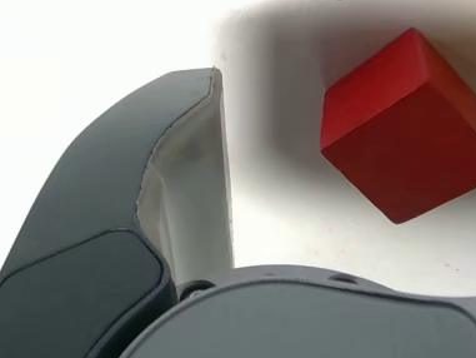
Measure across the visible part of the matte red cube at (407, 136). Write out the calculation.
Physical span ~ 5.3 cm
Opposite edges: (358, 68), (453, 198)
Apparent span = sqrt((453 - 358)**2 + (198 - 68)**2) = 161 px
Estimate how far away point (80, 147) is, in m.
0.096
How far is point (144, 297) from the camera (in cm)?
6.7
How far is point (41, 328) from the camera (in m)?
0.065
